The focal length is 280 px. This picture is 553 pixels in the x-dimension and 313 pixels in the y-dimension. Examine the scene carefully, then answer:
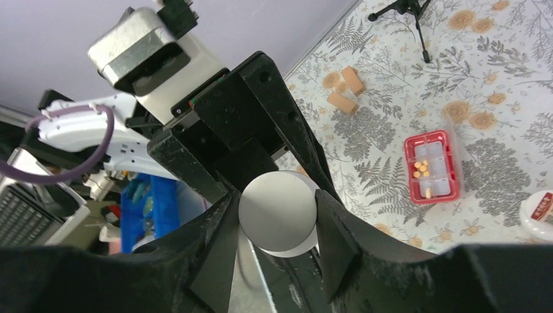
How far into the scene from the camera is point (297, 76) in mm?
736

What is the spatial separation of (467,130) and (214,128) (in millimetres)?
414

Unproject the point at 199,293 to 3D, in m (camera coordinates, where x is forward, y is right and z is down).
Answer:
(0.070, -0.020, 0.034)

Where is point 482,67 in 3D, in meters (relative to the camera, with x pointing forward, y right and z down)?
(0.451, 0.328, -0.149)

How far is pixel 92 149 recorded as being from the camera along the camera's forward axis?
43.7cm

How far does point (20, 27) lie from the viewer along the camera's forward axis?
21.67 inches

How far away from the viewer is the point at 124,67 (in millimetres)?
143

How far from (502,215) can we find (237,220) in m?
0.407

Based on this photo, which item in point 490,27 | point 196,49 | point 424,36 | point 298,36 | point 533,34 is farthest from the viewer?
point 298,36

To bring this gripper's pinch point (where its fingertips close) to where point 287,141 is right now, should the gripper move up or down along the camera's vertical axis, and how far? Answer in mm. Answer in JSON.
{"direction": "up", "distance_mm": 31}

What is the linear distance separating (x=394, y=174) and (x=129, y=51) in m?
0.449

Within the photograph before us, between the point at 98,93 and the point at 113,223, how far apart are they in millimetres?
483

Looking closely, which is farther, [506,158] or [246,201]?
[506,158]

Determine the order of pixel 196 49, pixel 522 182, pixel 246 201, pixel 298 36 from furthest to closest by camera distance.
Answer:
pixel 298 36
pixel 522 182
pixel 196 49
pixel 246 201

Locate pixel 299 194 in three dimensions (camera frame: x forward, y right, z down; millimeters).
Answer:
(137, 10, 17)

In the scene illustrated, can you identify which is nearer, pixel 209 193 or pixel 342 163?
pixel 209 193

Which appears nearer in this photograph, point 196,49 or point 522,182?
point 196,49

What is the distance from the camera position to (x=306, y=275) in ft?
1.738

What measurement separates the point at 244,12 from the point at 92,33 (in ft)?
1.108

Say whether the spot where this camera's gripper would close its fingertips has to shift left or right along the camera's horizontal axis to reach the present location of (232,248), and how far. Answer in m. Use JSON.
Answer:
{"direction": "left", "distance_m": 0.018}

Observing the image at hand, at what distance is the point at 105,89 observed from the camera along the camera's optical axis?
27.05 inches

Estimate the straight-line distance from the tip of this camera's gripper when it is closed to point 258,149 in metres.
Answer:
0.082

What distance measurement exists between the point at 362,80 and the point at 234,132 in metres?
0.464

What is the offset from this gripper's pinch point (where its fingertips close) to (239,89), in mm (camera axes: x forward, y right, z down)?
(41, -26, -65)

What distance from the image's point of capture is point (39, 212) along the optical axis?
0.660 m

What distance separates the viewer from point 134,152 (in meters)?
0.475

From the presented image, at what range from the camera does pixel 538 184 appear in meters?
0.361
